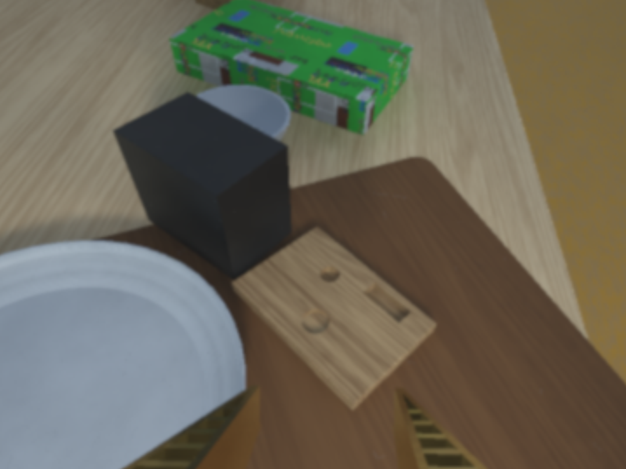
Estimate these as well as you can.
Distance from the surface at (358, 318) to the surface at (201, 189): 13.4 cm
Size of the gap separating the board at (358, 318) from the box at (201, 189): 0.5 cm
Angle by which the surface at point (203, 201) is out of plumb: 0°
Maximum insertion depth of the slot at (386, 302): 0.7 cm
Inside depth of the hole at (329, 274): 0.7 cm
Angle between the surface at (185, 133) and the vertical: 90°
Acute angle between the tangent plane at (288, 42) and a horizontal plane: 0°
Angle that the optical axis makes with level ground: 48°
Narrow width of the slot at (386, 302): 1.4 cm
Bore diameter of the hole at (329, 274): 1.5 cm
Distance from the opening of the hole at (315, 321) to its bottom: 0.4 cm
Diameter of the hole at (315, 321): 1.9 cm
